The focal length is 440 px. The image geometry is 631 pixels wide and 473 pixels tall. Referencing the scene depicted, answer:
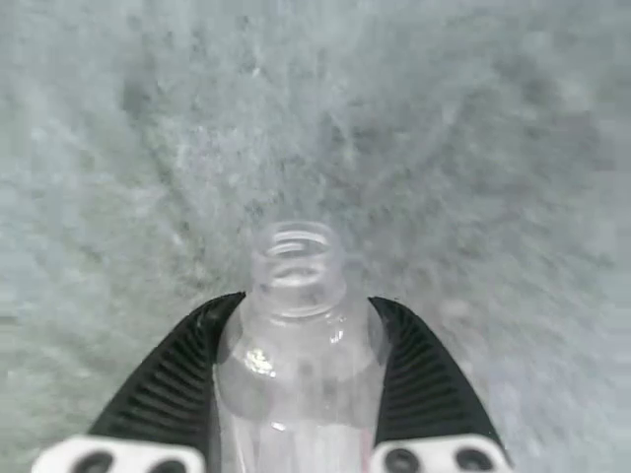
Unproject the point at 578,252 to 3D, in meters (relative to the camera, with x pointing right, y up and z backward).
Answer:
(0.080, -0.005, -0.142)

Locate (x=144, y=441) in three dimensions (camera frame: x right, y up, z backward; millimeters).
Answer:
(-32, -36, -79)

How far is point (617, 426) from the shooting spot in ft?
0.572

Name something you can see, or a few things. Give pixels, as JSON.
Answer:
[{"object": "clear open-necked bottle", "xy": [294, 296]}]

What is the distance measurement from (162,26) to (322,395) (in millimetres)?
108

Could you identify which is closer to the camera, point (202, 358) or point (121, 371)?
point (202, 358)

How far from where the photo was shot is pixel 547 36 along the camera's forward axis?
11.4 centimetres

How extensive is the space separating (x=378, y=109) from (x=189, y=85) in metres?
0.052

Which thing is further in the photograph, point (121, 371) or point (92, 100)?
point (121, 371)

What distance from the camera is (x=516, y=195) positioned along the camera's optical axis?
0.134 m

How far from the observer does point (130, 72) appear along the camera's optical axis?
120 millimetres

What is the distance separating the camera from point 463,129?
12.5cm

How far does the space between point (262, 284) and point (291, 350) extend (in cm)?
2.0

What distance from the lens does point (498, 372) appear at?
164 millimetres

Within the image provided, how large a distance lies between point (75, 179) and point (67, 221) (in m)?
0.015

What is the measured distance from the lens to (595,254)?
14.2 centimetres

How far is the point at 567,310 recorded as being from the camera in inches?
5.97
